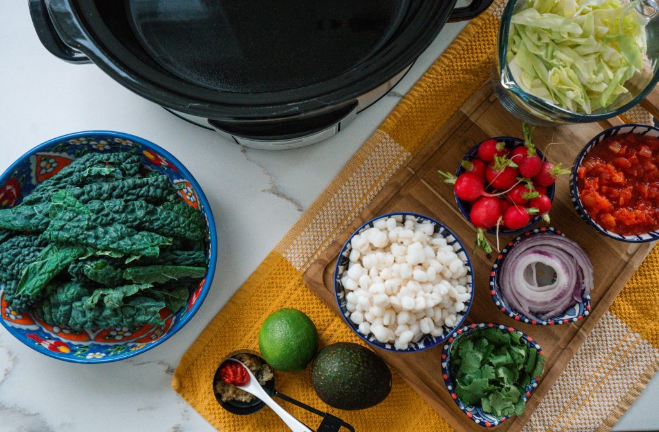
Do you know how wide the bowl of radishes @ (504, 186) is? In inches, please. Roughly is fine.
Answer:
~4 in
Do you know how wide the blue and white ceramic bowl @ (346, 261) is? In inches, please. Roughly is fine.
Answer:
~6 in
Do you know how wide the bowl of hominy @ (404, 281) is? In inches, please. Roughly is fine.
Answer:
~6 in
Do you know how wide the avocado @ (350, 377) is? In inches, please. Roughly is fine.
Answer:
~3 in
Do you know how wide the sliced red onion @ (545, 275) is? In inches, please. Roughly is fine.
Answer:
~3 in
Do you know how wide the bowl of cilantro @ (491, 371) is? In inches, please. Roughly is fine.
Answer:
~4 in
